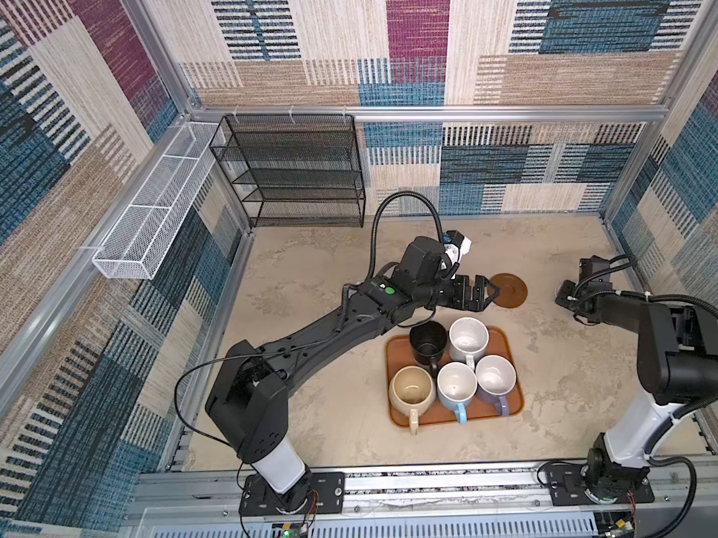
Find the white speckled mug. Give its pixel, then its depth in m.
(469, 336), 0.928 m
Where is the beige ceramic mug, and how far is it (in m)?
(413, 388), 0.866 m
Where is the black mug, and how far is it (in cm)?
(428, 338), 89.6 cm
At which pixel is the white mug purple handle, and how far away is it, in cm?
(496, 375), 86.6 cm
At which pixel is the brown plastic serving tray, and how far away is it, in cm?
(436, 377), 78.9 cm
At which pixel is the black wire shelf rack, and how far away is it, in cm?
(286, 170), 111.5 cm
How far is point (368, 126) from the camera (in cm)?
101.0
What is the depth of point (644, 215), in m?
1.083
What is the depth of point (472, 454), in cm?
79.7
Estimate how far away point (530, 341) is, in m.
0.955
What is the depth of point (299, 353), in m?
0.478
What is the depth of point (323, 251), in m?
1.148
